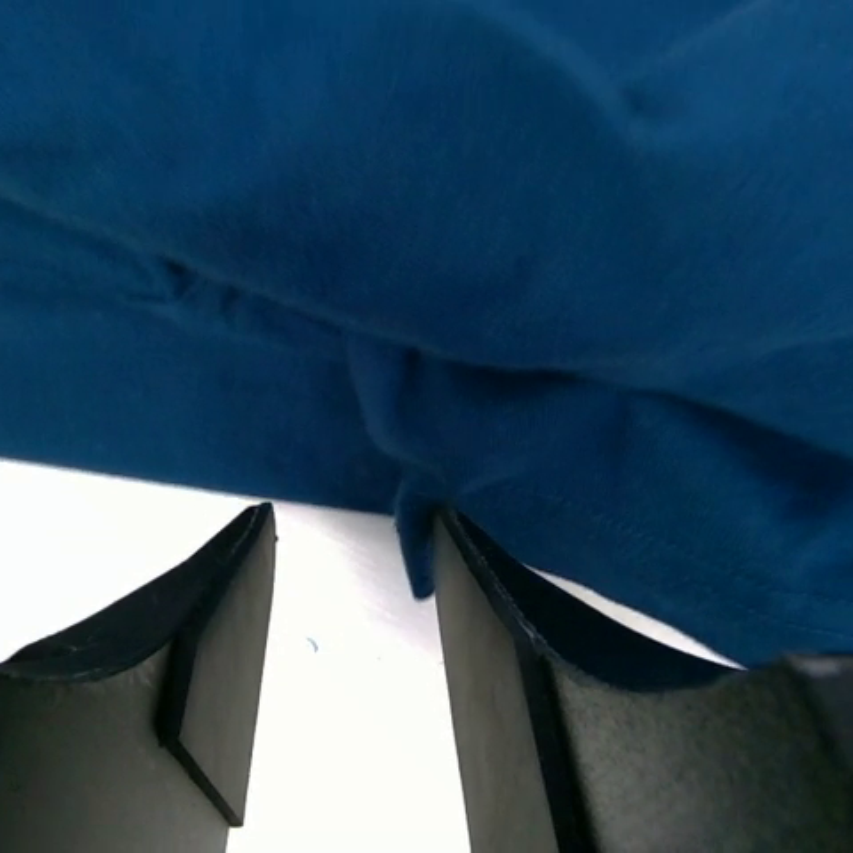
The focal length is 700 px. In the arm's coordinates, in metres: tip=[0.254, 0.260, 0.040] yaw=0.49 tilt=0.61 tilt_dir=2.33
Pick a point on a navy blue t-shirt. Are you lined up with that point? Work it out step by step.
Navy blue t-shirt: pixel (308, 214)
Going straight down, the gripper lands at: (368, 489)
Gap right in the image: about 0.004 m
Gap up in the image: about 0.061 m
Image right, in the arm's axes = (cos(yaw), sin(yaw)) = (cos(0.49), sin(0.49)) = (0.882, 0.471)
Image up, in the arm's axes = (-sin(yaw), cos(yaw)) = (-0.471, 0.882)
Move = gap right * image right + gap up * image up = 0.004 * (0.882, 0.471) + 0.061 * (-0.471, 0.882) = (-0.025, 0.056) m
New position = tip + move = (0.254, 0.260) + (-0.025, 0.056) = (0.229, 0.316) m
Distance to move = sqrt((-0.025)^2 + 0.056^2) = 0.061 m
Lined up (within 0.02 m)? 0.061 >= 0.02, so no
